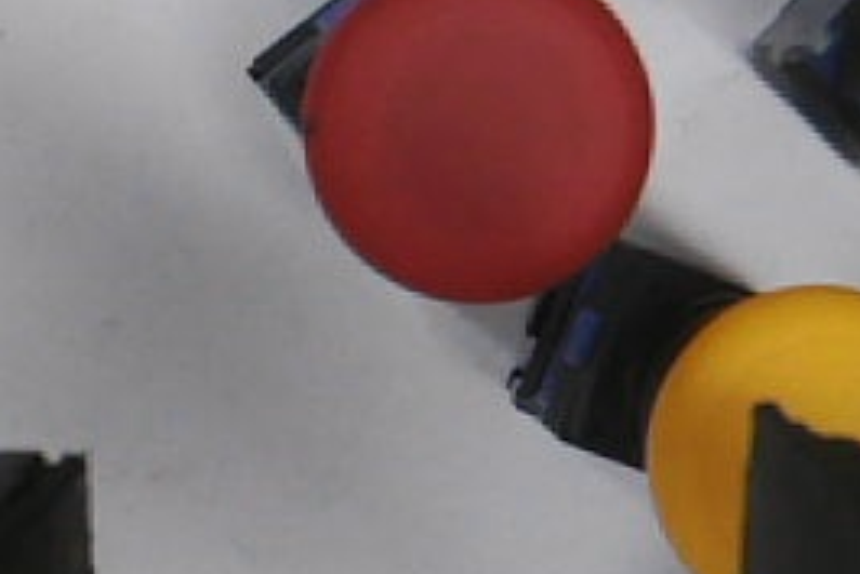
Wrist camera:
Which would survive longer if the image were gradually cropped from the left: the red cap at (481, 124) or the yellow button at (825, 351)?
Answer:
the yellow button
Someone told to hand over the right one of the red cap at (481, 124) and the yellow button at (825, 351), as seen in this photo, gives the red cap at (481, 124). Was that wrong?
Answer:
yes
